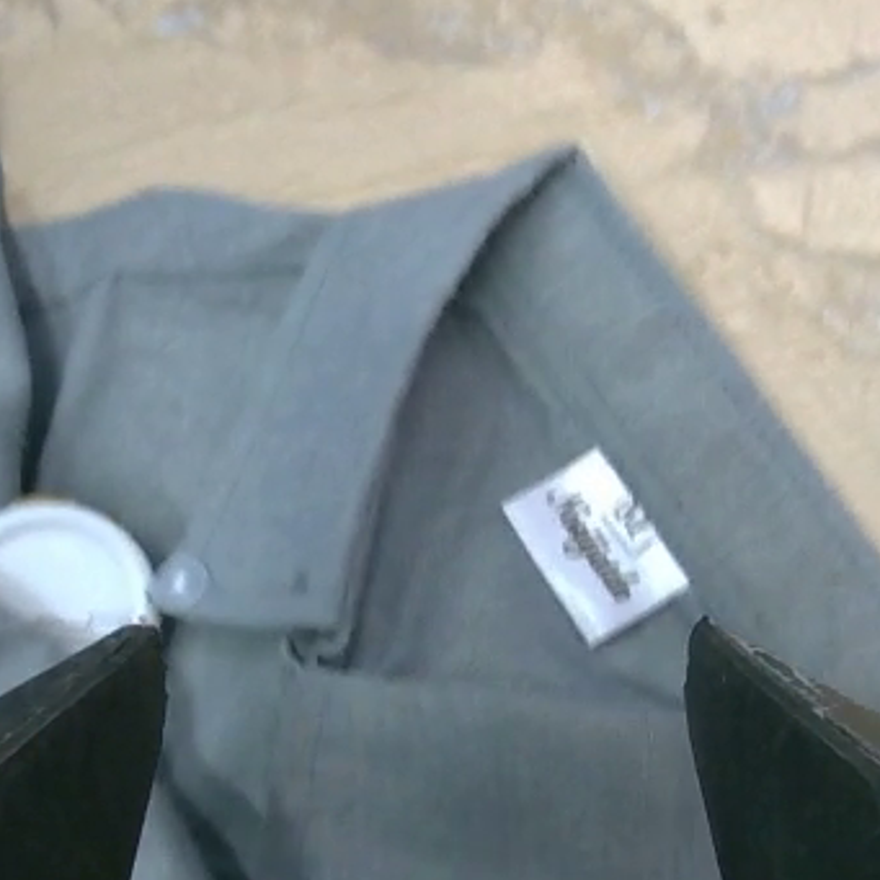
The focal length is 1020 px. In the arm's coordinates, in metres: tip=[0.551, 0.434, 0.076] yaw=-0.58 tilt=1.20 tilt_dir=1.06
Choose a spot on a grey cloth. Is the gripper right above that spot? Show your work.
Grey cloth: pixel (429, 793)
Where the gripper would land: (439, 667)
Error right in the picture ≈ -0.002 m
Error up in the picture ≈ -0.019 m
Picture right, in the arm's axes = (cos(yaw), sin(yaw)) = (cos(-0.58), sin(-0.58)) = (0.836, -0.548)
Picture up, in the arm's axes = (-sin(yaw), cos(yaw)) = (0.548, 0.836)
Move = error right * picture right + error up * picture up = -0.002 * (0.836, -0.548) + (-0.019) * (0.548, 0.836) = (-0.012, -0.015) m
Target = tip + move = (0.551, 0.434) + (-0.012, -0.015) = (0.539, 0.419) m
Distance to move = sqrt((-0.012)^2 + (-0.015)^2) = 0.019 m
Lined up (within 0.02 m)? 0.019 < 0.02, so yes
